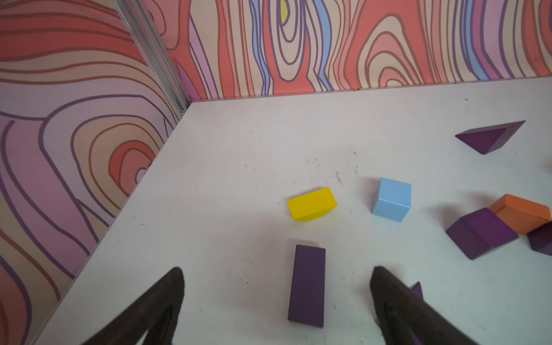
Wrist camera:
Specify the displacement of the fingertips to the flat purple cuboid at x=306, y=285, resolved along the gripper's left-right, up-down and forward-back axes.
(A) 27 millimetres right / 80 millimetres down / 50 millimetres forward
(B) 27 millimetres left / 80 millimetres down / 50 millimetres forward
(C) 27 millimetres left / 80 millimetres up / 50 millimetres forward
(D) 27 millimetres right / 80 millimetres up / 50 millimetres forward
=> (A) 27 millimetres right / 80 millimetres down / 50 millimetres forward
